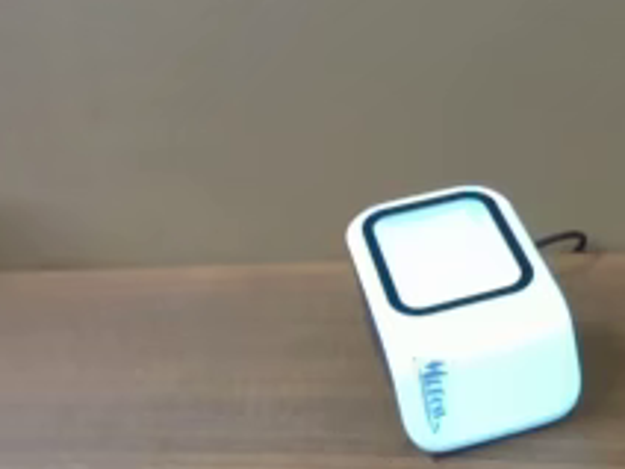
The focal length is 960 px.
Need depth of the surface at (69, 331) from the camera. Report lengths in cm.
The distance from the camera to the surface at (69, 331) is 67.7 centimetres.
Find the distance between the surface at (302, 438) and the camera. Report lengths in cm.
The surface at (302, 438) has a depth from the camera of 48.7 centimetres.
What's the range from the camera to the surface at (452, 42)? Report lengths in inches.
The range from the camera to the surface at (452, 42) is 23.8 inches.
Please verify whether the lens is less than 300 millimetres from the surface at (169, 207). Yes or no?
no
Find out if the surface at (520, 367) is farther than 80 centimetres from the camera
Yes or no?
no
